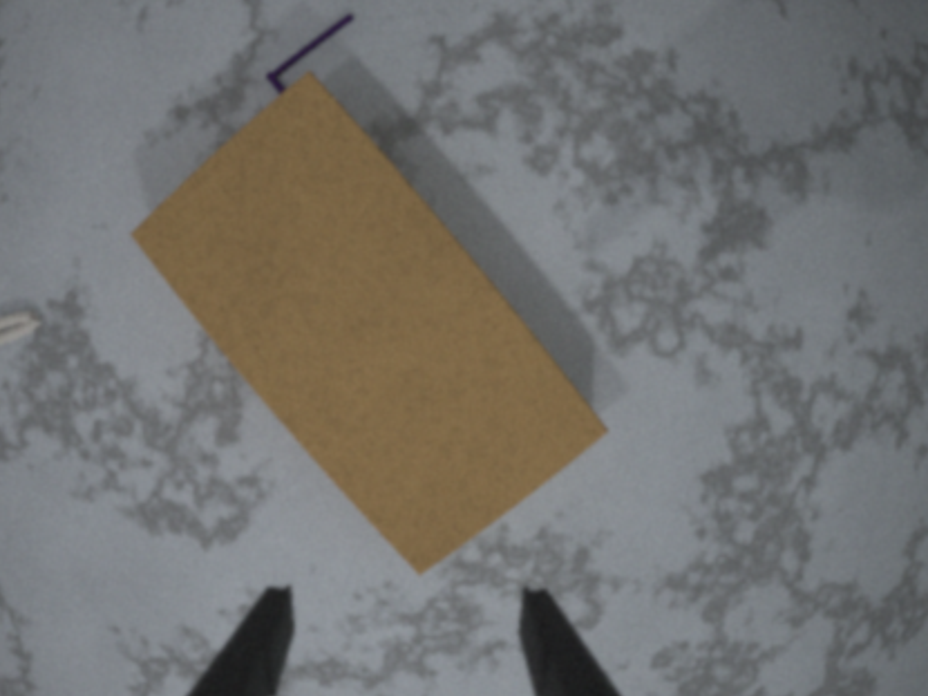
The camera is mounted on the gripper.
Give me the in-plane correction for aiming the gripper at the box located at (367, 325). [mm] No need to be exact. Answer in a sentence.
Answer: The lateral and vertical move bringing the gripper in line with the box located at (367, 325) is 13 millimetres left and 33 millimetres up.
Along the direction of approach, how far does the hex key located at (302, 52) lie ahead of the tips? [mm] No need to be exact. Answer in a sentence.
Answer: Counting only the direction the gripper points, the hex key located at (302, 52) is ahead of the jaw tips by 128 millimetres.
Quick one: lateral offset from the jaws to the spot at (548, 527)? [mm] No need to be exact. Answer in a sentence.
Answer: Seen from the wrist camera, the spot at (548, 527) is offset from the fingertips by 54 millimetres right.
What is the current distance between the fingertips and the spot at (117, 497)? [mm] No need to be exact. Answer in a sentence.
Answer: The spot at (117, 497) is located 178 millimetres from the end effector's fingertips.
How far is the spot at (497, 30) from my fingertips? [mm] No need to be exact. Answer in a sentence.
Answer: The gap between the jaw tips and the spot at (497, 30) is about 191 millimetres.
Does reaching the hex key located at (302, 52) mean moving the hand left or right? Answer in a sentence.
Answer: Measured against the claw, the hex key located at (302, 52) lies left.
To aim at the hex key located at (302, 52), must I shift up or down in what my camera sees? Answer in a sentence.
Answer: For the fingers to point right at the hex key located at (302, 52), the wrist-cam view says move up.
